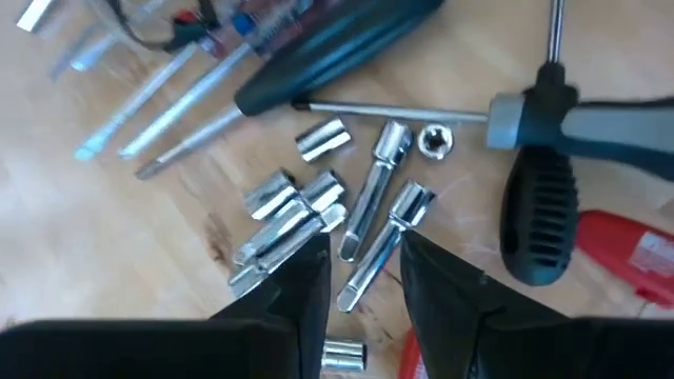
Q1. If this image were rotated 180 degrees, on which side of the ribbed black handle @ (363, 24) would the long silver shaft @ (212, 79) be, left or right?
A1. right

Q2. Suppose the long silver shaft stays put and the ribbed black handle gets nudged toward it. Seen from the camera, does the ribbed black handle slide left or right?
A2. left

